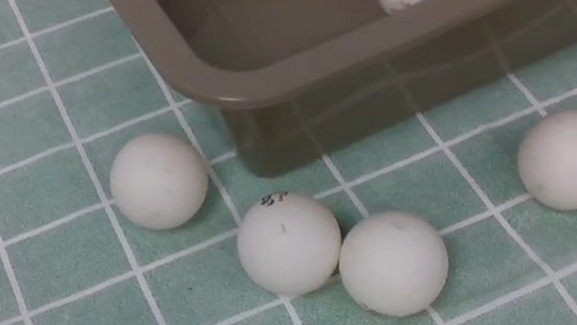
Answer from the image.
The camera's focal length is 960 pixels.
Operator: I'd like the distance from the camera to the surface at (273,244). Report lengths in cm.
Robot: Depth: 35.3 centimetres.
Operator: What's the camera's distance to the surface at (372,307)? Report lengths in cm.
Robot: Roughly 35.3 centimetres.
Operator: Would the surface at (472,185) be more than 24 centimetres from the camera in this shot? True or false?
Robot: true
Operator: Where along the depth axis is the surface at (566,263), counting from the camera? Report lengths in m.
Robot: I'd say 0.381 metres.
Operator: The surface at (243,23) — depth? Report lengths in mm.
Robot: The camera is 473 millimetres from the surface at (243,23).
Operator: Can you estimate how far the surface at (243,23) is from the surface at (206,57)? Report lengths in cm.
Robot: ~2.8 centimetres
